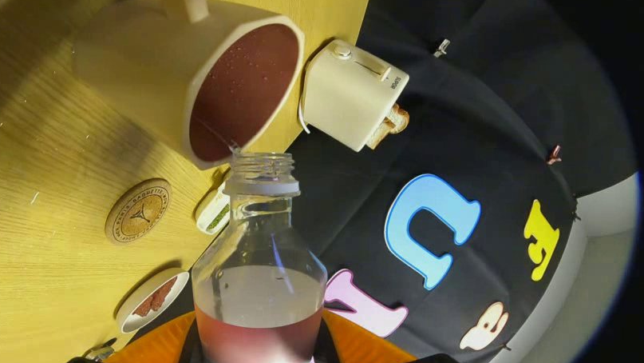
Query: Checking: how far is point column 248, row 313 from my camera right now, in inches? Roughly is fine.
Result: Approximately 3 in.
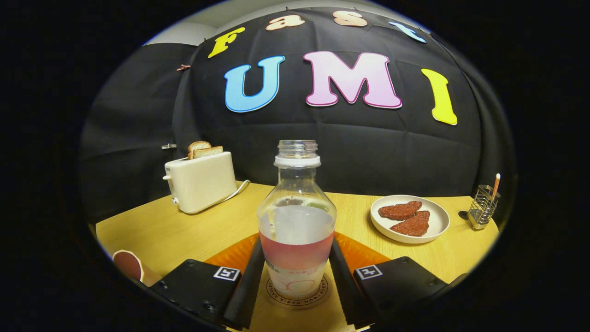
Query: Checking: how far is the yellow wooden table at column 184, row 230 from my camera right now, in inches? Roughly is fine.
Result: Approximately 10 in.
